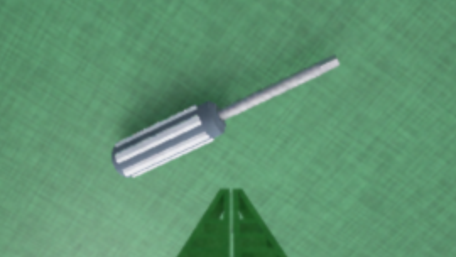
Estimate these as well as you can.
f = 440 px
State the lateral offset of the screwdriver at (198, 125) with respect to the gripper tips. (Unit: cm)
1.8 cm left
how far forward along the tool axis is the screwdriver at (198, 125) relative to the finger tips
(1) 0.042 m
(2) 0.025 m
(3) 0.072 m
3
